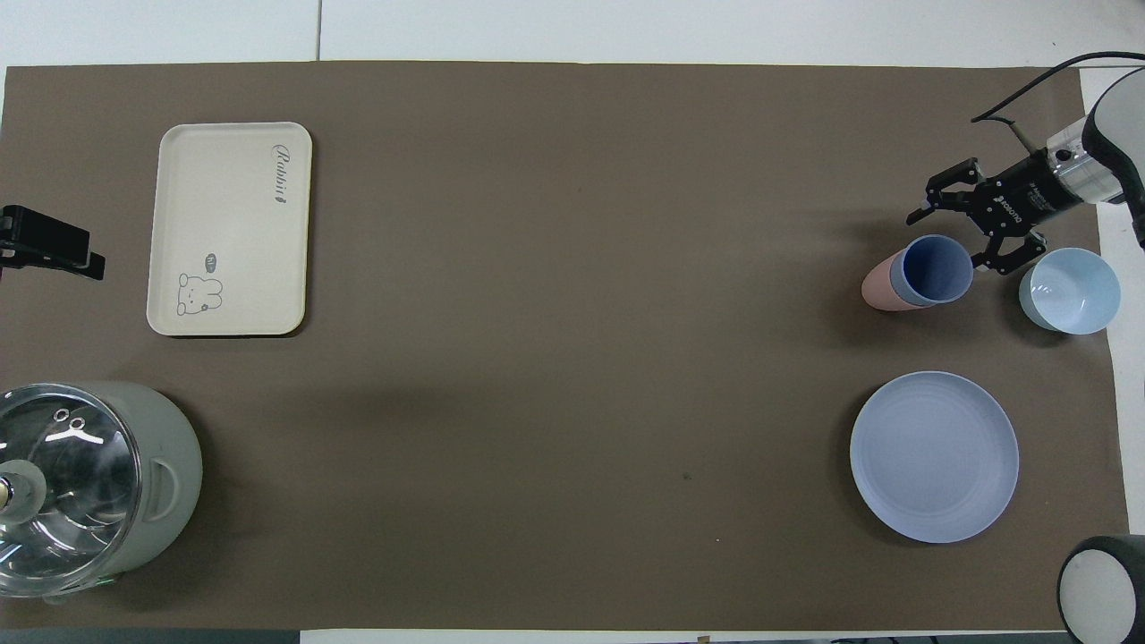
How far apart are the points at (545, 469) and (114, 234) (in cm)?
70.1
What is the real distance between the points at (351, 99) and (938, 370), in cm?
91.1
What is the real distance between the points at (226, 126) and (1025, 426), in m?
1.200
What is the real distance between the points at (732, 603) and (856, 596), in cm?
16.5
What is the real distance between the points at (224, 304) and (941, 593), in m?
1.049
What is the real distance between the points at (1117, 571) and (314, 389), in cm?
85.0
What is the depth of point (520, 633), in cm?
81.3
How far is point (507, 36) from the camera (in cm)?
91.0
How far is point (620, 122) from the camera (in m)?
0.889
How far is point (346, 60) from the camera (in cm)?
89.6
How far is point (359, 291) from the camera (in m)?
0.866
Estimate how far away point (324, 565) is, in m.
0.817
